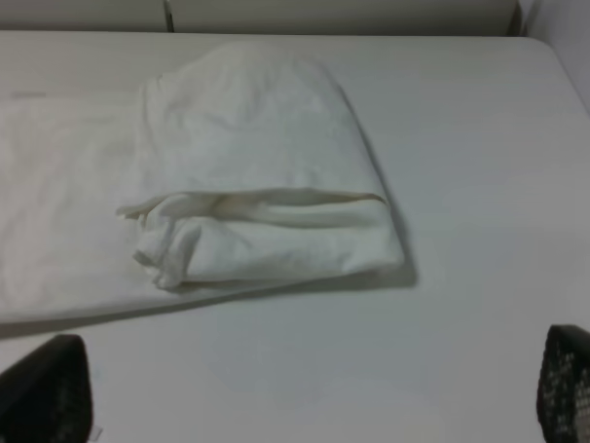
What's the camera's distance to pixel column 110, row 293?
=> about 16.6 inches
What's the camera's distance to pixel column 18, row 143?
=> about 20.7 inches
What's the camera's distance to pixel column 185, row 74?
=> about 23.2 inches
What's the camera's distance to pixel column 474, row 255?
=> about 18.0 inches
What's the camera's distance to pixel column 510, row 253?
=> about 18.0 inches
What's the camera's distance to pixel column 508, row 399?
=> about 14.9 inches
